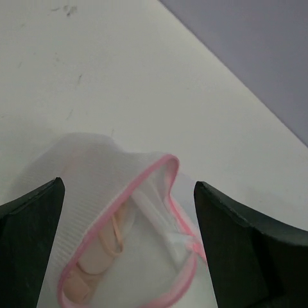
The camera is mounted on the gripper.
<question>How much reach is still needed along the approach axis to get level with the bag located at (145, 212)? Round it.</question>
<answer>0.05 metres</answer>
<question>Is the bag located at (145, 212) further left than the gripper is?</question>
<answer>nope</answer>
